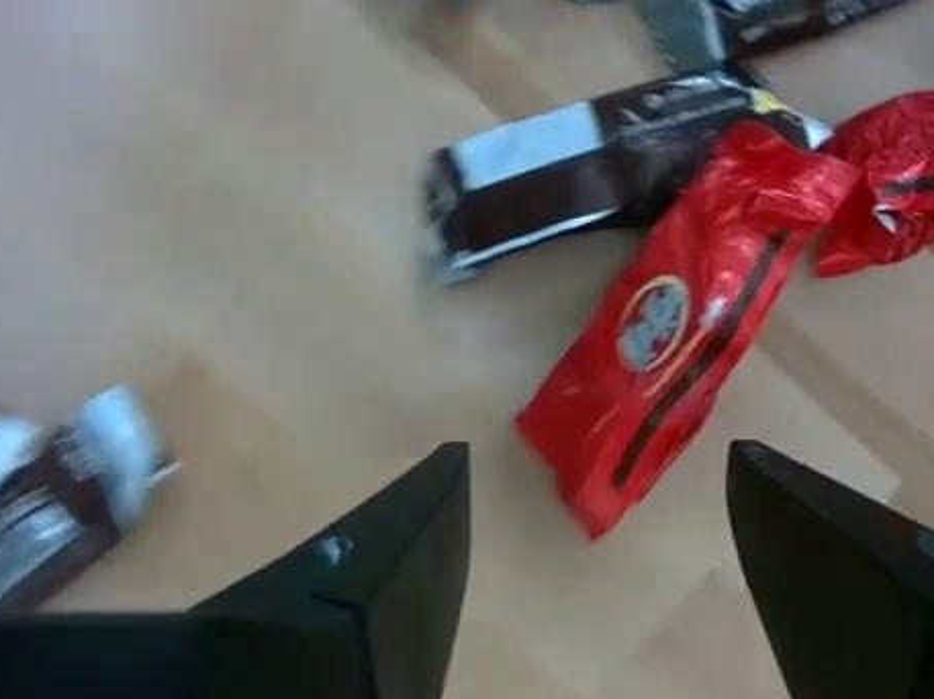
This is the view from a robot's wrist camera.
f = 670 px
Ignoring sideways offset, the red candy seen at (614, 415) is ahead of the fingertips along the gripper's pointing direction by 2.7 cm.
